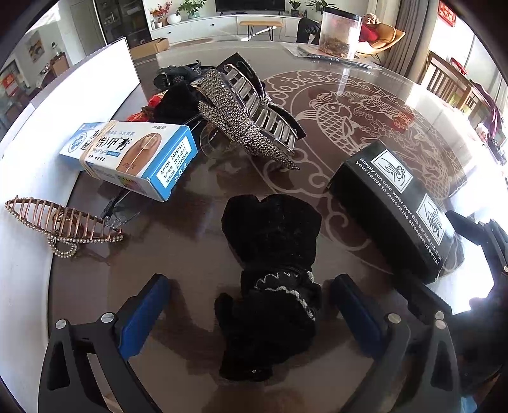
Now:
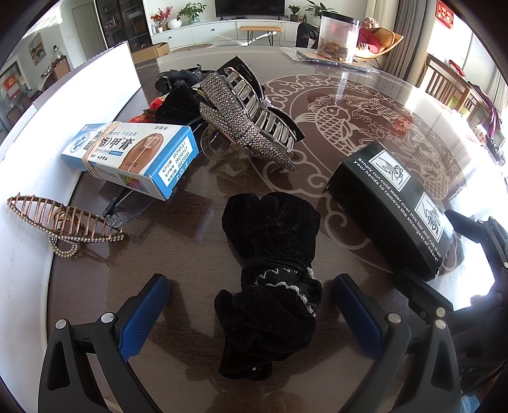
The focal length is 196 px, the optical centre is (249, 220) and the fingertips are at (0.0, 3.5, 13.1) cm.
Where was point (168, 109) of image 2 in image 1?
[166, 107]
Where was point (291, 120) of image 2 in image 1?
[292, 118]
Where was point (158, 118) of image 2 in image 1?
[157, 116]
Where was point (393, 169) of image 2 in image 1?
[396, 170]
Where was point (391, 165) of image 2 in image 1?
[393, 166]
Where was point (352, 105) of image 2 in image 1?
[354, 102]
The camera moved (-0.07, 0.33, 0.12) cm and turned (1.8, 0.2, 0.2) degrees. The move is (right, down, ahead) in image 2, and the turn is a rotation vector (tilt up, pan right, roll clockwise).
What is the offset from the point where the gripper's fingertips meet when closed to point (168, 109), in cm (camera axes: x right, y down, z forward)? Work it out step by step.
Match in image 1: (166, 107)
Lens distortion: too large to triangulate
Depth ≈ 14.2 cm
Right of the camera ≈ -7.1 cm
Down from the camera ≈ -9.8 cm
From the fingertips = (right, down, depth) - fingertips = (-7.1, -9.8, 14.2) - (0.0, 3.5, 13.1) = (-7.1, -13.3, 1.1) cm
Between the fingers? no
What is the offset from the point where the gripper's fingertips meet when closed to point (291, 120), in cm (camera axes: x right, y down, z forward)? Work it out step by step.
Match in image 1: (292, 118)
Lens distortion: too large to triangulate
Depth ≈ 14.3 cm
Right of the camera ≈ 3.5 cm
Down from the camera ≈ -8.2 cm
From the fingertips = (right, down, depth) - fingertips = (3.5, -8.2, 14.3) - (0.0, 3.5, 13.1) = (3.5, -11.7, 1.2) cm
Between the fingers? no
